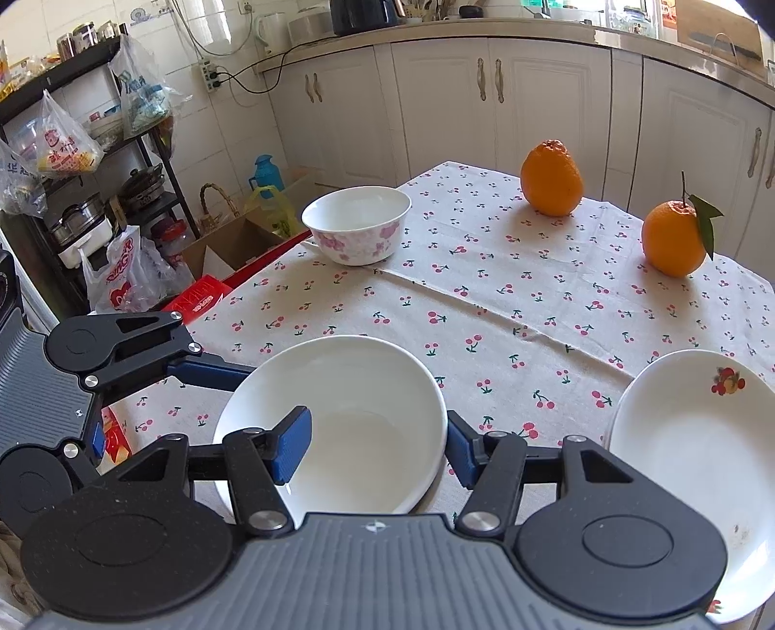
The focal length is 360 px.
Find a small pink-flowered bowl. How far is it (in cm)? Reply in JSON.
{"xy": [359, 211], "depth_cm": 39.5}
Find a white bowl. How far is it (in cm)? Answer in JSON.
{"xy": [375, 403], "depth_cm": 17.0}
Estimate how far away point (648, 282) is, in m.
0.293
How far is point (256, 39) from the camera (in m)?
1.292
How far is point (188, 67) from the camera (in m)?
1.165
